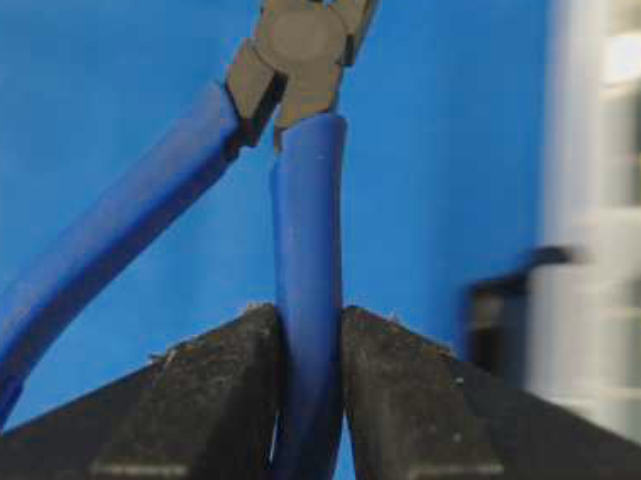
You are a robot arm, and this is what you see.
**Question:** what depth is the nipper located at (303, 44) at
Tell me briefly.
**Answer:** Around 5.6 inches.

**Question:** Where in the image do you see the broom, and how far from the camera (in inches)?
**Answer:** I can't see the broom here.

**Question:** what depth is the spot at (308, 97) at
Tell me briefly.
**Answer:** It's 5.5 inches away.

